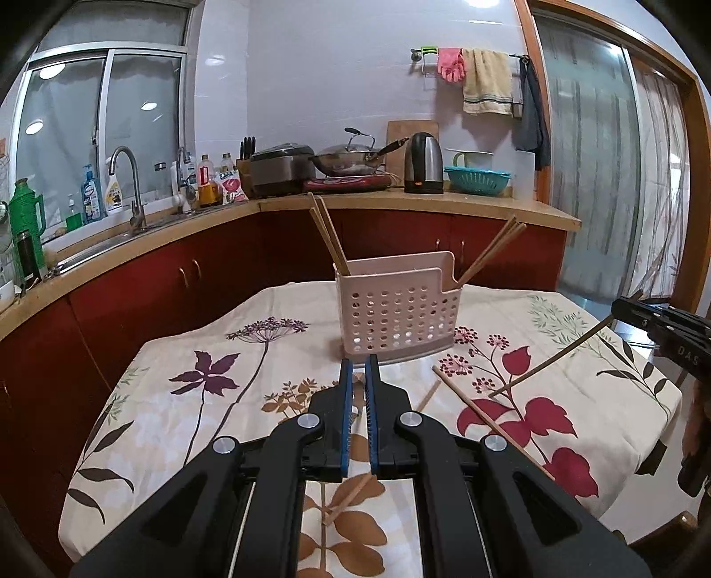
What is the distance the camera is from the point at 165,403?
12.34 inches

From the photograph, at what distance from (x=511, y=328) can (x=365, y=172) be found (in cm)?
84.8

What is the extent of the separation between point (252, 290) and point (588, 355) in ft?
3.576

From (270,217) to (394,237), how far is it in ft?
1.652

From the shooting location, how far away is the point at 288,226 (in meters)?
0.992

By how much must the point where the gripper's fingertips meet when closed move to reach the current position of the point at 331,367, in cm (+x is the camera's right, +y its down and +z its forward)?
(-3.9, 6.9, 27.3)

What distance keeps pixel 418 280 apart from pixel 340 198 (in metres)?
0.604

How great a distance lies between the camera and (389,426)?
0.266 feet

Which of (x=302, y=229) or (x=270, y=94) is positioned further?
(x=270, y=94)

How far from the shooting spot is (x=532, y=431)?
0.260 m

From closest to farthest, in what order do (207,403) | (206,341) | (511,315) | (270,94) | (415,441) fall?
(415,441), (207,403), (206,341), (511,315), (270,94)

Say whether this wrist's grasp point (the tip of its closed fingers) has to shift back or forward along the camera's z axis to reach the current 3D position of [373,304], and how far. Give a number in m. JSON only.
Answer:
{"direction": "forward", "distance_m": 0.229}

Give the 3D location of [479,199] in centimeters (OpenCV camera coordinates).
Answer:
(40.1, -32.6, 78.9)

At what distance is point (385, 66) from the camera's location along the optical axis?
3.345 ft

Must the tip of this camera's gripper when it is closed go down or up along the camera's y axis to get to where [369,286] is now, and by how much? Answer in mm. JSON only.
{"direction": "up", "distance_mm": 50}

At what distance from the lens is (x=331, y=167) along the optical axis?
101.6cm

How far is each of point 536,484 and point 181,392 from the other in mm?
441

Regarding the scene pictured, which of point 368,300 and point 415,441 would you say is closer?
point 415,441

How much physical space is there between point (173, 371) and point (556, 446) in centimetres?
58.6

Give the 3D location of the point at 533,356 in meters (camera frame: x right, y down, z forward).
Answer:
(0.299, 0.098, 0.385)

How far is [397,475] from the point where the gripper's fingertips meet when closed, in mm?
67

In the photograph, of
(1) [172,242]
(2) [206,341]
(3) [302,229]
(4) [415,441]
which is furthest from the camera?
(3) [302,229]

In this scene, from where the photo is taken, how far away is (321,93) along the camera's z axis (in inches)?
47.26

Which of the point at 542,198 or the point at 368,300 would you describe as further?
the point at 542,198

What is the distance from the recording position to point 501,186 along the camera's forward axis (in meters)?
0.909

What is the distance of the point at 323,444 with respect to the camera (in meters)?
0.074

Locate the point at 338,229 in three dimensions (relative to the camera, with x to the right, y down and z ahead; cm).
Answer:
(-6.4, -24.0, 91.4)
